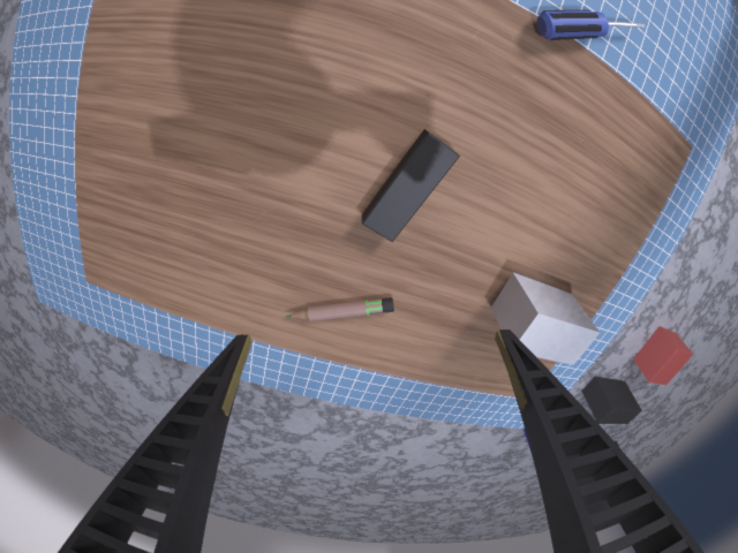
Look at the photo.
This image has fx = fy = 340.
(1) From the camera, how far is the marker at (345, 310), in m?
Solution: I'd say 0.273 m.
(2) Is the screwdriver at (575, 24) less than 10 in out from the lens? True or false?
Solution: True.
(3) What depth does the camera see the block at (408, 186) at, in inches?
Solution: Somewhere near 8.2 in.
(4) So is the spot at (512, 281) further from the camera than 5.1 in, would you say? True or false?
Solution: True.
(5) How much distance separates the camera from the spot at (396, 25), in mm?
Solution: Its depth is about 170 mm.
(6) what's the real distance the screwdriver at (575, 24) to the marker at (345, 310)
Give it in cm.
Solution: I get 27.2 cm.
